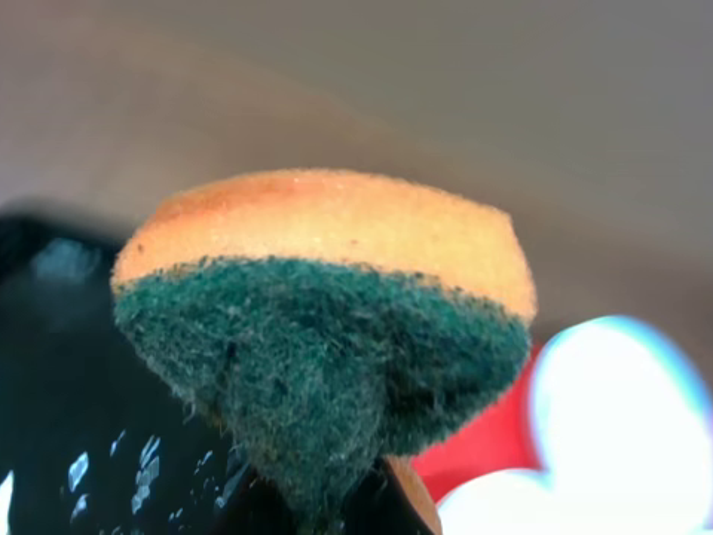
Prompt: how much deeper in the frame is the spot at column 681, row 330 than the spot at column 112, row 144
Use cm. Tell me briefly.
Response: Roughly 22.0cm.

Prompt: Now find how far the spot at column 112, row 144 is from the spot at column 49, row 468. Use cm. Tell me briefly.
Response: approx 24.2cm

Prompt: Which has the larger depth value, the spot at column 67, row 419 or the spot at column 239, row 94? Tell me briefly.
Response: Farther: the spot at column 239, row 94

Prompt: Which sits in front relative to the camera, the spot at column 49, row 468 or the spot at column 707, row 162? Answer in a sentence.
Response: The spot at column 49, row 468 is the nearer one.

